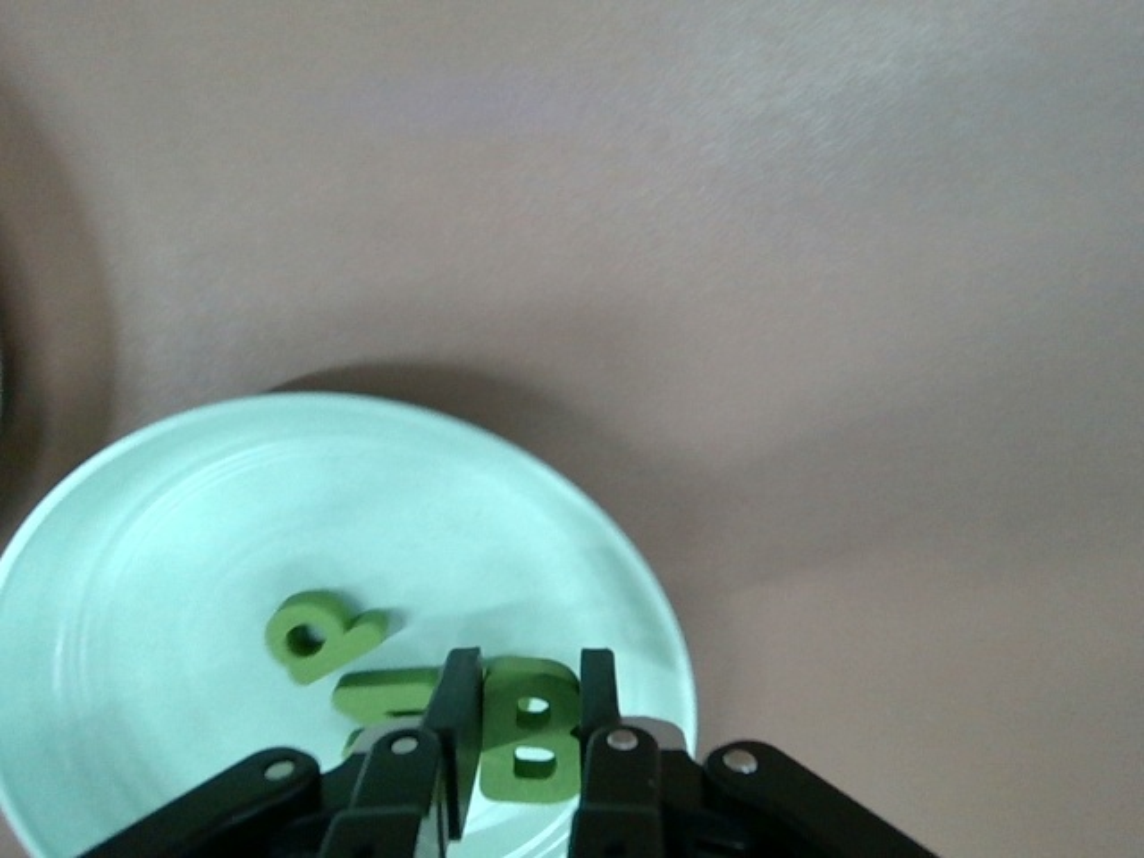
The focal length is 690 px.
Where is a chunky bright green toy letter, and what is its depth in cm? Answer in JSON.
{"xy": [315, 635], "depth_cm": 20.9}
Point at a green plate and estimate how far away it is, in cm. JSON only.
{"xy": [145, 580], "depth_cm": 20.1}
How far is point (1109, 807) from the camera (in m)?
0.237
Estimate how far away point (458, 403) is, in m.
0.197
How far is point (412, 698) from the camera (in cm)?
20.7
